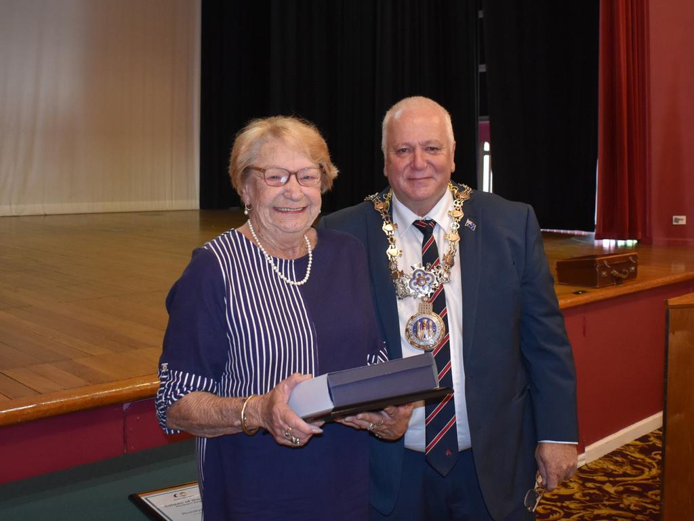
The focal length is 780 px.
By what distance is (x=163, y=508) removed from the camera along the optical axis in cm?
210

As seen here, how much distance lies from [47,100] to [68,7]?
1.38 m

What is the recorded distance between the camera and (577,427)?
1.97 meters

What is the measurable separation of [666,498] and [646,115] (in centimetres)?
547

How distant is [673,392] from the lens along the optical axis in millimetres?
2510

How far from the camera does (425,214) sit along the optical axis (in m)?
2.01

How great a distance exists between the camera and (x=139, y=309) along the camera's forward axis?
3.97 meters

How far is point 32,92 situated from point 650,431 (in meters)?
9.95

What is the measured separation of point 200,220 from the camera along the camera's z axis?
1099 cm

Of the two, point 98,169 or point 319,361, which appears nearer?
point 319,361

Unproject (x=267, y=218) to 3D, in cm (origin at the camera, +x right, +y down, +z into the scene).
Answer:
(-16, -8, 153)

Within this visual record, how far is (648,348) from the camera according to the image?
4227mm

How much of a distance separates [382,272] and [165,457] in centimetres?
111

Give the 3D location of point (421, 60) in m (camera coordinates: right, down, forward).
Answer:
(0.96, -2.58, 10.16)

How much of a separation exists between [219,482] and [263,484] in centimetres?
9

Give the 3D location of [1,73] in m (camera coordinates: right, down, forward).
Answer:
(-4.84, -2.61, 10.98)

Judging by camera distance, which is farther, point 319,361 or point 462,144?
point 462,144

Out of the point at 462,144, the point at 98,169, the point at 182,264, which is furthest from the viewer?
the point at 98,169

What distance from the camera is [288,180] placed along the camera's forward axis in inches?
59.8

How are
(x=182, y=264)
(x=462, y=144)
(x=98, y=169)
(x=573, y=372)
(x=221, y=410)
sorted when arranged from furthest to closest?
(x=98, y=169) > (x=462, y=144) > (x=182, y=264) > (x=573, y=372) > (x=221, y=410)

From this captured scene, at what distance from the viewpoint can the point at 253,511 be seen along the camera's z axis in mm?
1455

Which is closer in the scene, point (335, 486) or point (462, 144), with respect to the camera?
point (335, 486)

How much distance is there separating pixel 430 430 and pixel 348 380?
0.70 meters
